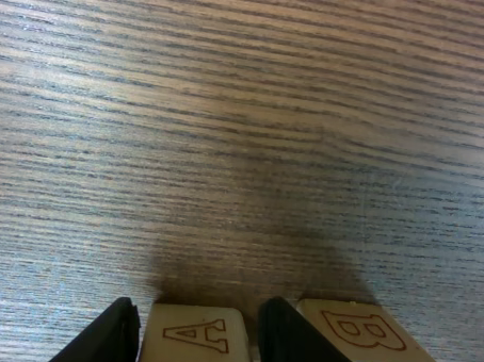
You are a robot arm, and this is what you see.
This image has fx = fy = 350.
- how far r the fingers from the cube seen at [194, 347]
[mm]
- Around 9 mm.
